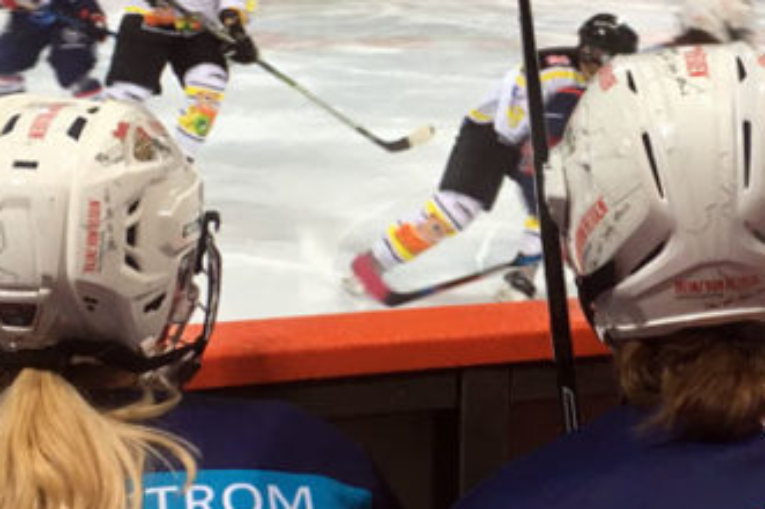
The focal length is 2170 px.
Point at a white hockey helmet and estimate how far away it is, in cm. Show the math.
Position in the image: (696, 193)
Endpoints: (641, 336), (749, 47)
Apparent size = sqrt((749 - 641)^2 + (336 - 47)^2) = 309 px
True size ≈ 26.0 cm
Depth = focal length * true size / apparent size = 2170 * 26.0 / 309 = 182.6 cm
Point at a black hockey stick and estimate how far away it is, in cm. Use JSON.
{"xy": [530, 56], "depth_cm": 242.9}
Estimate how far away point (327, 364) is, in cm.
239.2
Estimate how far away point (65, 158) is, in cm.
189.5
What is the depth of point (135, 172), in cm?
194.3
